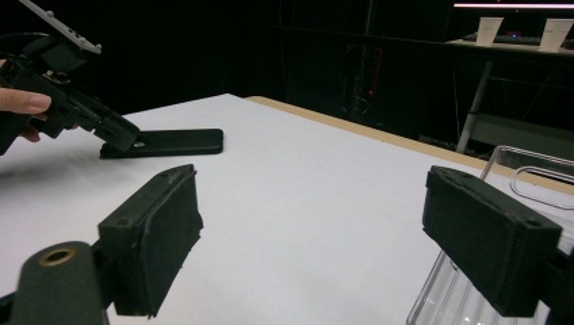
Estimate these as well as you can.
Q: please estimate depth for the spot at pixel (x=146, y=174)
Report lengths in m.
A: 0.364 metres
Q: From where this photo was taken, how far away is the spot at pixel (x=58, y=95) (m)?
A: 0.312 metres
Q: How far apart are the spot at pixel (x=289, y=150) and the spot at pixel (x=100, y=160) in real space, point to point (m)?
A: 0.256 metres
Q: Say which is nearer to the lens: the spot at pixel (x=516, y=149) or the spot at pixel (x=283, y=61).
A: The spot at pixel (x=516, y=149)
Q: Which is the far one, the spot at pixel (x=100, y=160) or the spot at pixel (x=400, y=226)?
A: The spot at pixel (x=100, y=160)
